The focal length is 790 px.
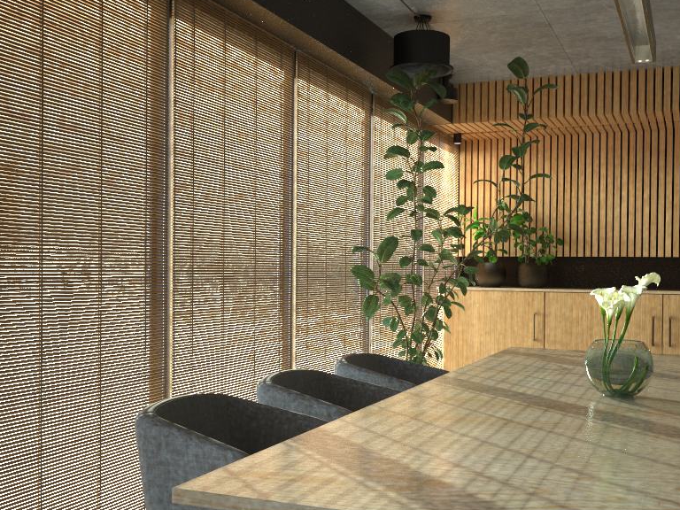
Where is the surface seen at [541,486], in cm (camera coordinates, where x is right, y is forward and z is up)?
(51, 196, -59)

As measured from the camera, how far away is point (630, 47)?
16.0ft

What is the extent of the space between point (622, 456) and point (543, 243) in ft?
22.3

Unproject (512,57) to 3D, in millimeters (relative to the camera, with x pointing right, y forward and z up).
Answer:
(1640, 7458, 1874)

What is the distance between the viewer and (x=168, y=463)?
289cm

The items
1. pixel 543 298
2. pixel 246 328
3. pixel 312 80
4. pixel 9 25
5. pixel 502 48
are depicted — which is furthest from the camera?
pixel 543 298

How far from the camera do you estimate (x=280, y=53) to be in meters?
5.57

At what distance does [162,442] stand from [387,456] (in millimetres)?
1004

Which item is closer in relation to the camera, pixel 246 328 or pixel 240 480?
pixel 240 480

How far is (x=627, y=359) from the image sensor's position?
325 centimetres

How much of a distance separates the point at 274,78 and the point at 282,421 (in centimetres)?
288

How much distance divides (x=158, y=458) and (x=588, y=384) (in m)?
2.04

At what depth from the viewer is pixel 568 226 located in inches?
359

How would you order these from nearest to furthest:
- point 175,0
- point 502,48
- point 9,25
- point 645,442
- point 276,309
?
point 645,442 → point 9,25 → point 175,0 → point 276,309 → point 502,48

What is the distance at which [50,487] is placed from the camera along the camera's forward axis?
360 cm

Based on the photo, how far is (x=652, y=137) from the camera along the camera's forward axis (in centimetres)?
874

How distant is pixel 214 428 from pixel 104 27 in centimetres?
204

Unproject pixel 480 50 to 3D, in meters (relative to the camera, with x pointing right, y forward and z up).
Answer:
(1.29, 7.21, 1.88)

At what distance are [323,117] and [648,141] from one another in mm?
4437

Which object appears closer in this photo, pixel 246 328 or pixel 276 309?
pixel 246 328

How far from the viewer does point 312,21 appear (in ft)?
18.0

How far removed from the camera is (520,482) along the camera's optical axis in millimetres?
2000

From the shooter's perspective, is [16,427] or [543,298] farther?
[543,298]
